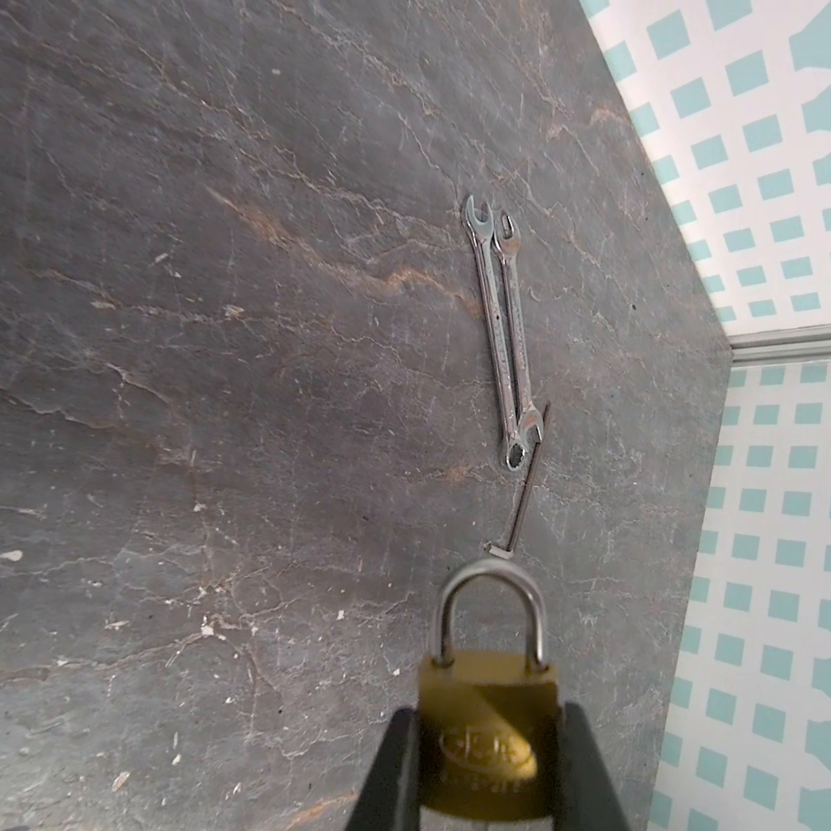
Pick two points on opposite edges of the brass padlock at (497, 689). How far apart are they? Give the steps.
True span ≈ 2.4 cm
Opposite edges: (418, 689), (557, 689)
Span in pixels = 557 − 418 = 139 px
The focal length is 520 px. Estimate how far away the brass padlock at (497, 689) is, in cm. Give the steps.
Distance = focal length × true span ÷ span in pixels = 520 × 2.4 ÷ 139 = 9.0 cm
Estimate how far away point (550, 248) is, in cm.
39.3
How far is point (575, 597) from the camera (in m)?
0.43
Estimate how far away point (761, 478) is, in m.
0.68
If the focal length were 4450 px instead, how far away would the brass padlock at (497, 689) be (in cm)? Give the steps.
Distance = focal length × true span ÷ span in pixels = 4450 × 2.4 ÷ 139 = 76.8 cm
